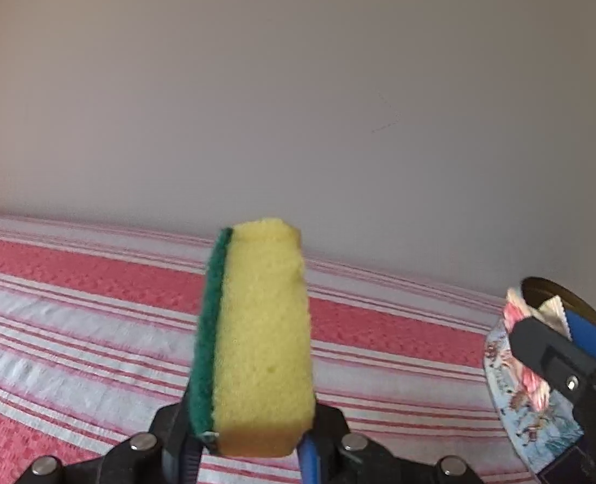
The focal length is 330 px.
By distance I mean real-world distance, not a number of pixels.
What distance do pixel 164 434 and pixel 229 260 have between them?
0.202ft

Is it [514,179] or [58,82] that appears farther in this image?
[514,179]

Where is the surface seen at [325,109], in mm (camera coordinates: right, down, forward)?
(29, -126, 302)

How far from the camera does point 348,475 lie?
66 mm

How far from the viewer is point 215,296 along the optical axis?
103 mm

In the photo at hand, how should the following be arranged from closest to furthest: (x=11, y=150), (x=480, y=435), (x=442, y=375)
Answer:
(x=480, y=435)
(x=442, y=375)
(x=11, y=150)

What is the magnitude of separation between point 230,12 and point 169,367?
30.3 cm

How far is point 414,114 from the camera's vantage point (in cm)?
30.2

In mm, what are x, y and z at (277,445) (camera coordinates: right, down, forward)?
(-4, 55, 79)

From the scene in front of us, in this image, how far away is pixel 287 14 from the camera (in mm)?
258

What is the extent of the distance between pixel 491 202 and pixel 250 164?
270mm

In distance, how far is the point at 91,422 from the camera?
139mm

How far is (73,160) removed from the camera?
0.309m

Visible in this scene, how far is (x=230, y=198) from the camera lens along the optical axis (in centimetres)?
34.1

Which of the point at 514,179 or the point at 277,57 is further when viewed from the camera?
the point at 514,179

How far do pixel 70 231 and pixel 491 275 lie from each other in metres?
0.511

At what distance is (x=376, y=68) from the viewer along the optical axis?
28.1cm

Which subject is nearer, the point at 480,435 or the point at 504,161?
the point at 480,435

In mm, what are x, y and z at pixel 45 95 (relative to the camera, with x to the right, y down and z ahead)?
(-266, -180, 270)

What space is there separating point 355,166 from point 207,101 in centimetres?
15.6

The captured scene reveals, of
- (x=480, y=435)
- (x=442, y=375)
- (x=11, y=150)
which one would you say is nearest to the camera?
(x=480, y=435)

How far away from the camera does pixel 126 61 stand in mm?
268

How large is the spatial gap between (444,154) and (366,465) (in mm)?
322
